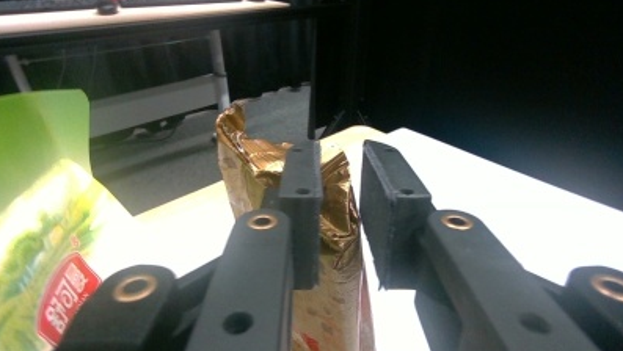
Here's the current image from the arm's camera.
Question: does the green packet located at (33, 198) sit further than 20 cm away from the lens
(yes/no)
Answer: no

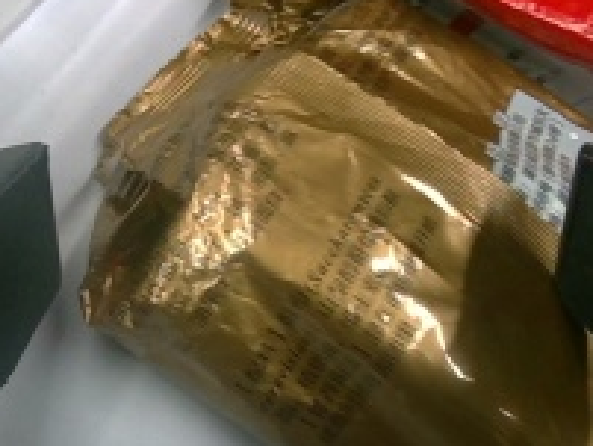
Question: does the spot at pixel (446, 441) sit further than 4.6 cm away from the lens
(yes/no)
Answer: yes

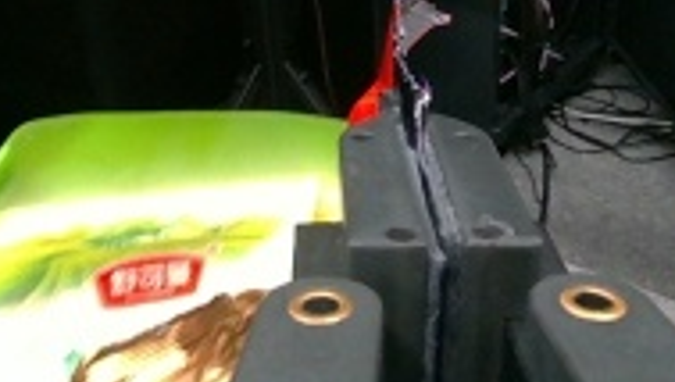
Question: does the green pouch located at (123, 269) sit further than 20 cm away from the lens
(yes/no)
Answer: yes

